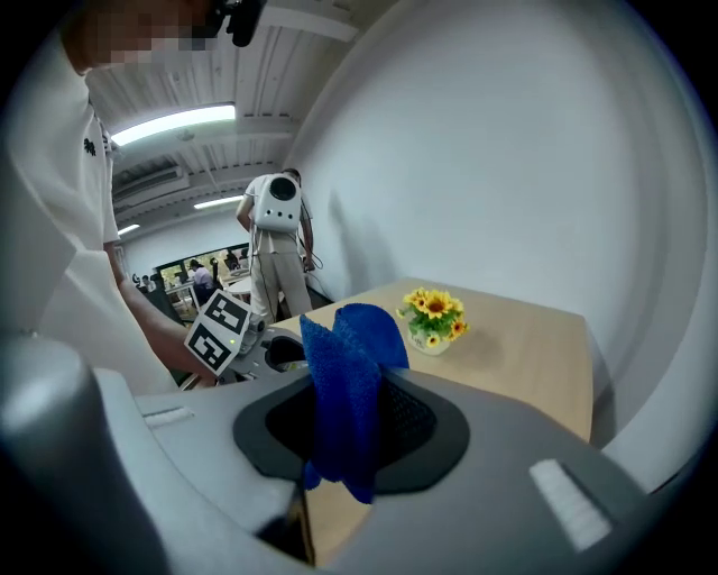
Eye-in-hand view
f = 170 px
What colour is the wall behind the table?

White

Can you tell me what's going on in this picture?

A gripper holds a folded cloth over a wooden table with a small pot of flowers, while people stand and sit in the room beyond.

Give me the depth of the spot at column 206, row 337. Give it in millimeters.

The camera is 159mm from the spot at column 206, row 337.

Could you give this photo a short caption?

Gripper at work beside potted sunflowers

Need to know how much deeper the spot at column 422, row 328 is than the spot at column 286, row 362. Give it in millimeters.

Just about 136mm.

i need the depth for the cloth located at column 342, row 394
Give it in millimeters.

Looks like 77mm.

